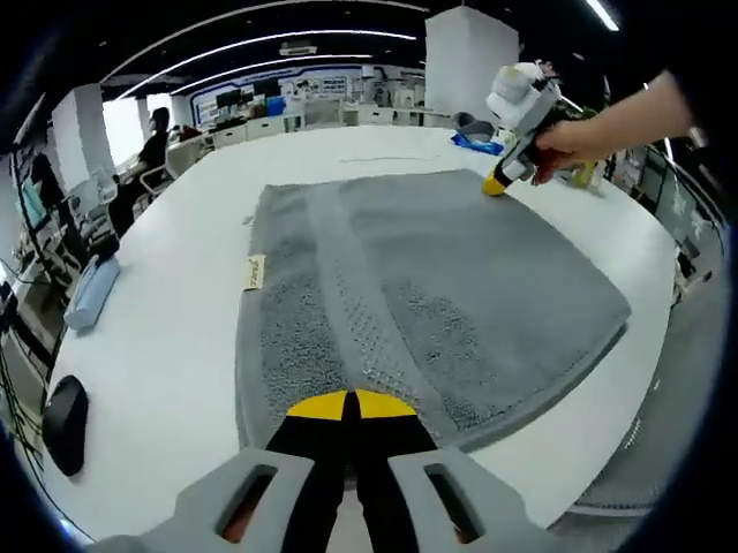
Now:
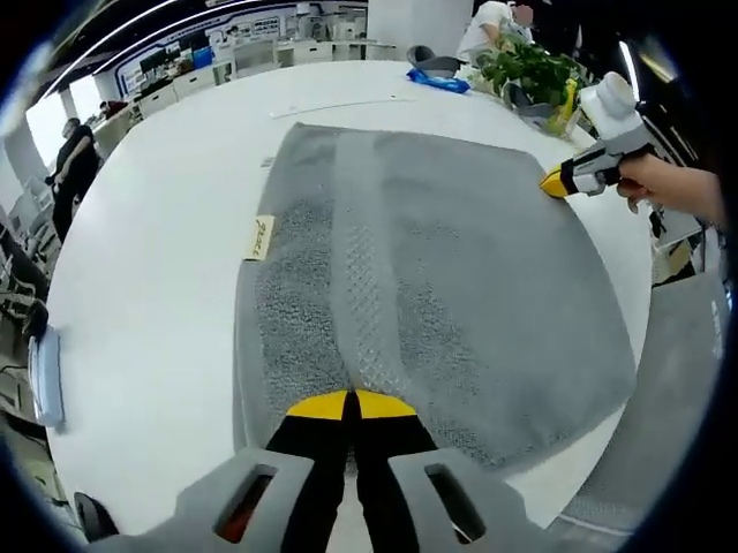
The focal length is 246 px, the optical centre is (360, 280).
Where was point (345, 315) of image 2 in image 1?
[372, 262]
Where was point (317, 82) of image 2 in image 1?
[375, 140]
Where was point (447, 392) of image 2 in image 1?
[442, 314]
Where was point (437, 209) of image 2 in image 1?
[451, 217]
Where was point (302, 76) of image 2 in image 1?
[363, 134]
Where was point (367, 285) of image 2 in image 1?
[391, 249]
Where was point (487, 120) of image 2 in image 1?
hidden
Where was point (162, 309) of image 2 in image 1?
[233, 255]
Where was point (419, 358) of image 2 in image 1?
[421, 291]
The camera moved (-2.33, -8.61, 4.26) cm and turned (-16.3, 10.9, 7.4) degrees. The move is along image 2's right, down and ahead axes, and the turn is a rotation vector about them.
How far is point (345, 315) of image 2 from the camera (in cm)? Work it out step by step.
In image 1: (372, 262)
Lens distortion: small
With the camera's turn undone = (372, 262) rotated by (16.3, -10.9, -7.4) degrees = (317, 189)
Parallax in y = 189 - 315 = -126 px
Pixels from centre = 189 - 280 = -91 px
Depth = (focal length · move down - pixels from centre · move ahead) / parallax = (246 · (-8.61) - (-91) · 4.26) / (-126) = (-2118.06 - (-387.66)) / (-126) = -1730.4 / (-126) = 13.7 cm
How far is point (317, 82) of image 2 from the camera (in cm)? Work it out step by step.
In image 1: (375, 140)
Lens distortion: too large to triangulate
Estimated depth ≈ 44.7 cm
